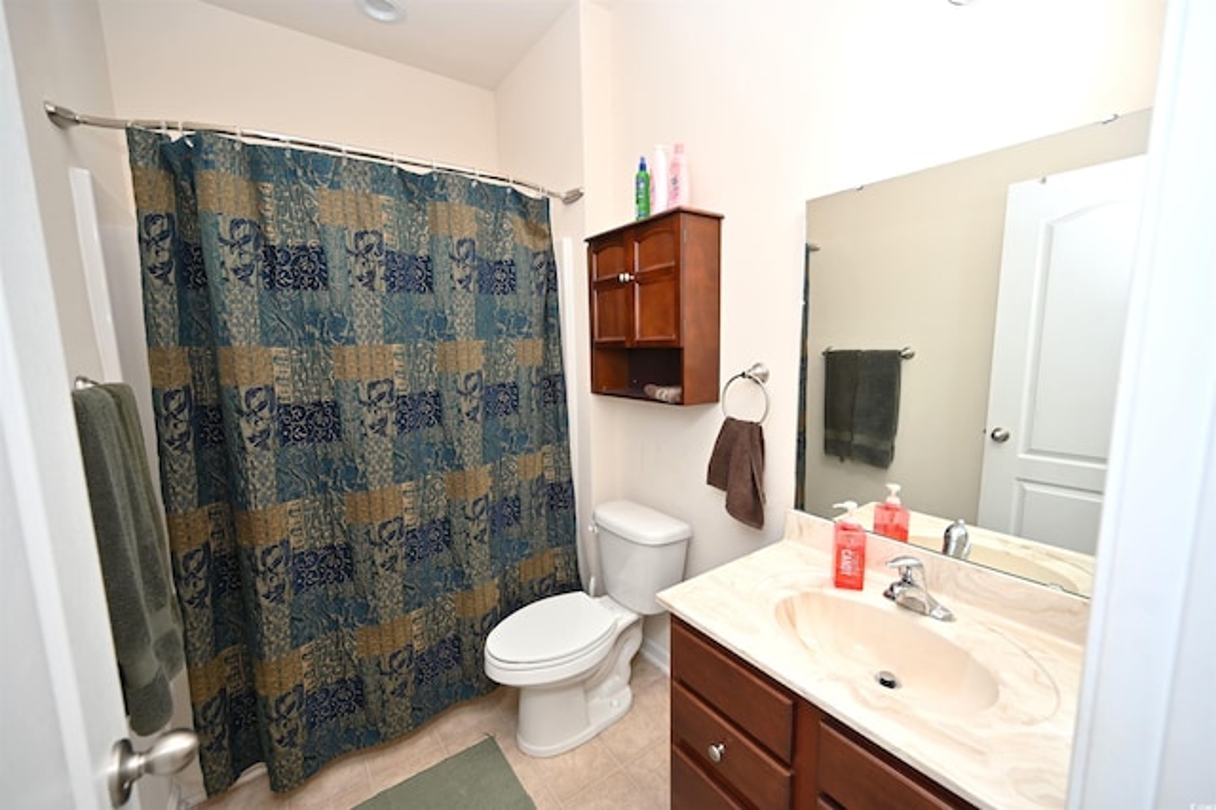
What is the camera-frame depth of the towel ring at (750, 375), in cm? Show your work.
Edge pixels: (762, 362), (762, 427)
Actual size across the line of sight ~ 21.0 cm
Size in the image = 427 - 362 = 65 px
Focal length ~ 470 px
Distance from the camera = focal length * actual size / size in the image = 470 * 21.0 / 65 = 151.8 cm
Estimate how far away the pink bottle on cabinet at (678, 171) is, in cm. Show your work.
Edge pixels: (679, 143), (678, 207)
Actual size across the line of sight ~ 21.7 cm
Size in the image = sqrt((679 - 678)**2 + (207 - 143)**2) = 64 px
Distance from the camera = focal length * actual size / size in the image = 470 * 21.7 / 64 = 159.4 cm
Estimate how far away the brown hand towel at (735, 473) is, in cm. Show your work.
Edge pixels: (737, 418), (737, 521)
Actual size across the line of sight ~ 33.1 cm
Size in the image = 521 - 418 = 103 px
Distance from the camera = focal length * actual size / size in the image = 470 * 33.1 / 103 = 151.0 cm
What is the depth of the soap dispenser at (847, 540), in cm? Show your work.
Edge pixels: (850, 501), (848, 590)
Actual size across the line of sight ~ 22.0 cm
Size in the image = sqrt((850 - 848)**2 + (590 - 501)**2) = 89 px
Distance from the camera = focal length * actual size / size in the image = 470 * 22.0 / 89 = 116.2 cm
